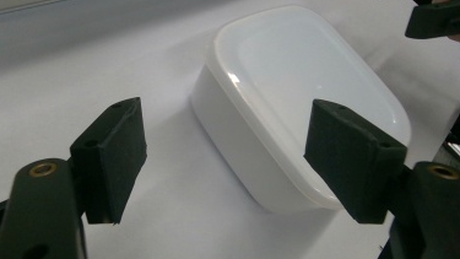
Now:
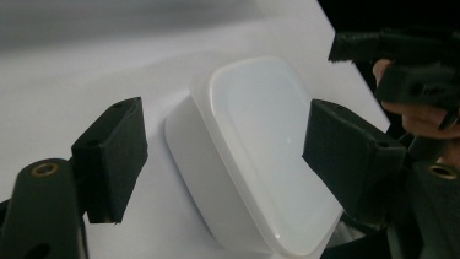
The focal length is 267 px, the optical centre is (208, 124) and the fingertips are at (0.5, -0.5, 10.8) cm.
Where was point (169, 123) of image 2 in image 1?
[194, 97]
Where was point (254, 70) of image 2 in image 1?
[269, 23]
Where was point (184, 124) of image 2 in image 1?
[207, 96]
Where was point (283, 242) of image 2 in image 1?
[325, 194]
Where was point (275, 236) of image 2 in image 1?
[315, 190]
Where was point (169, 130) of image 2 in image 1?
[196, 103]
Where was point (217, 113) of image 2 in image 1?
[234, 77]
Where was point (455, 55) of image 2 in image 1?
out of view
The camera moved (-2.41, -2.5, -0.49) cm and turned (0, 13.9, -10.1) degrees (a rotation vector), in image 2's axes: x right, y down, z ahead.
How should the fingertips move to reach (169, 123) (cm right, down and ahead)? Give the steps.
In image 1: (194, 97)
Lens distortion: small
Without the rotation = (194, 97) rotated by (0, -13.9, 10.1) degrees = (133, 88)
Shift in x = 133 - 169 = -36 px
Pixels from centre = 133 - 208 = -75 px
Depth = (focal length * move right - pixels from centre * move ahead) / shift = (267 * (-2.41) - (-75) * (-0.49)) / (-36) = (-643.47 - 36.75) / (-36) = -680.22 / (-36) = 18.9 cm
Right of the camera = (x - centre x) * depth / focal length = (169 - 208) * 18.9 / 267 = -2.8 cm
Down from the camera = (y - centre y) * depth / focal length = (123 - 124) * 18.9 / 267 = -0.1 cm
Offset = (right, down, depth) - fingertips = (-2.8, -0.1, 18.9) - (0.5, -0.5, 10.8) = (-3.3, 0.4, 8.1) cm
Between the fingers? no
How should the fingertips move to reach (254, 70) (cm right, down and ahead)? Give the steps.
In image 1: (269, 23)
Lens distortion: small
Without the rotation = (269, 23) rotated by (0, -13.9, 10.1) degrees = (220, 33)
Shift in y = 33 - 70 = -37 px
Pixels from centre = 33 - 124 = -91 px
Depth = (focal length * move down - pixels from centre * move ahead) / shift = (267 * (-2.5) - (-91) * (-0.49)) / (-37) = (-667.5 - 44.59) / (-37) = -712.09 / (-37) = 19.2 cm
Right of the camera = (x - centre x) * depth / focal length = (254 - 208) * 19.2 / 267 = 3.3 cm
Down from the camera = (y - centre y) * depth / focal length = (70 - 124) * 19.2 / 267 = -3.9 cm
Offset = (right, down, depth) - fingertips = (3.3, -3.9, 19.2) - (0.5, -0.5, 10.8) = (2.8, -3.4, 8.4) cm
Between the fingers? no
